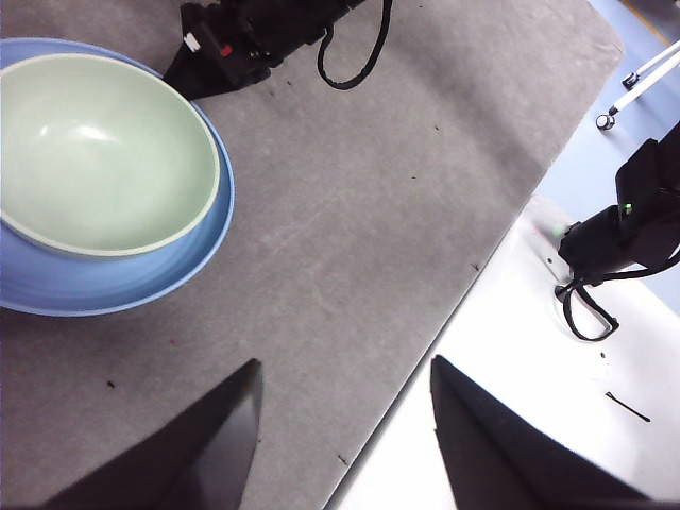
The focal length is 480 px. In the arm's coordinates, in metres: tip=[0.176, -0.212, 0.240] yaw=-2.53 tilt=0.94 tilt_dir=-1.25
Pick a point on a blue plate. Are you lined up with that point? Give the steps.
Blue plate: pixel (44, 282)
Spot straight below the gripper: (222, 469)
Offset right in the image ~ -0.112 m
Offset up in the image ~ 0.081 m
Image right, in the arm's axes = (cos(yaw), sin(yaw)) = (cos(-2.53), sin(-2.53)) = (-0.819, -0.574)
Image up, in the arm's axes = (-sin(yaw), cos(yaw)) = (0.574, -0.819)
Move = offset right * image right + offset up * image up = -0.112 * (-0.819, -0.574) + 0.081 * (0.574, -0.819) = (0.138, -0.002) m
Goal = tip + move = (0.176, -0.212) + (0.138, -0.002) = (0.314, -0.214) m
Length of the move = sqrt(0.138**2 + (-0.002)**2) = 0.138 m
Lined up (within 0.02 m)? 0.138 >= 0.02, so no
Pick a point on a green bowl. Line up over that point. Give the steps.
Green bowl: pixel (109, 169)
Spot straight below the gripper: (222, 469)
Offset right in the image ~ -0.100 m
Offset up in the image ~ 0.168 m
Image right, in the arm's axes = (cos(yaw), sin(yaw)) = (cos(-2.53), sin(-2.53)) = (-0.819, -0.574)
Image up, in the arm's axes = (-sin(yaw), cos(yaw)) = (0.574, -0.819)
Move = offset right * image right + offset up * image up = -0.100 * (-0.819, -0.574) + 0.168 * (0.574, -0.819) = (0.178, -0.080) m
Goal = tip + move = (0.176, -0.212) + (0.178, -0.080) = (0.354, -0.292) m
Length of the move = sqrt(0.178**2 + (-0.080)**2) = 0.195 m
Lined up to begin with (within 0.02 m)? 0.195 >= 0.02, so no
